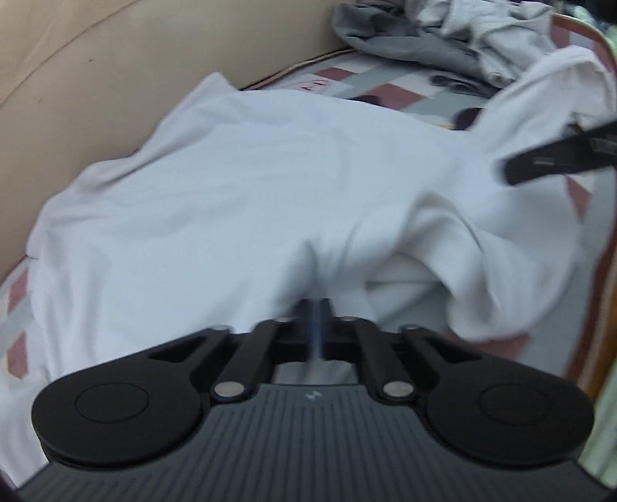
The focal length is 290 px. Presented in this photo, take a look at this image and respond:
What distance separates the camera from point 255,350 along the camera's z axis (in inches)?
3.20

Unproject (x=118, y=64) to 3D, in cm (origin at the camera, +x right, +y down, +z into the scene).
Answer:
(-28.0, -26.8, 27.9)

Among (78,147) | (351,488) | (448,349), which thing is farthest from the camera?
(78,147)

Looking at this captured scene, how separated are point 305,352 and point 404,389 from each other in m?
0.042

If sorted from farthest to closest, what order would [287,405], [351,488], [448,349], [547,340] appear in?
[547,340], [448,349], [287,405], [351,488]

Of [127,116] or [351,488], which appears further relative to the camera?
[127,116]

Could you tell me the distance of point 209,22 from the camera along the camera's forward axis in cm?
31.9

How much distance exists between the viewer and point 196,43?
1.087 ft

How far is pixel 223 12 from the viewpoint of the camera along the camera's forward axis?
12.54 inches

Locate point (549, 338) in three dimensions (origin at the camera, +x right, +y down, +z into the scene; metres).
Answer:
(0.174, 0.065, 0.150)

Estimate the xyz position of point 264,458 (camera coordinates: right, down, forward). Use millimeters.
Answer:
(-9, 39, 44)

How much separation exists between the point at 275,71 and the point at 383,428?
546 mm

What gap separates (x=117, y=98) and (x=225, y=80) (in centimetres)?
17.6

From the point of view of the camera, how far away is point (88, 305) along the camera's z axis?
227 mm

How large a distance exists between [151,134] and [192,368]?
443 millimetres

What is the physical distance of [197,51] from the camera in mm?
342

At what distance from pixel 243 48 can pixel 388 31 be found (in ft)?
1.041

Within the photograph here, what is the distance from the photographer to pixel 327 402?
0.059m

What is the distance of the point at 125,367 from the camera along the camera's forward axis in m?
0.063

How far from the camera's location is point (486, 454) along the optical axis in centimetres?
3.9

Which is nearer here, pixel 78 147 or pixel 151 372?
pixel 151 372

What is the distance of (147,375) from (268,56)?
518 millimetres

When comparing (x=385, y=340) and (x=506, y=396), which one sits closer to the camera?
(x=506, y=396)
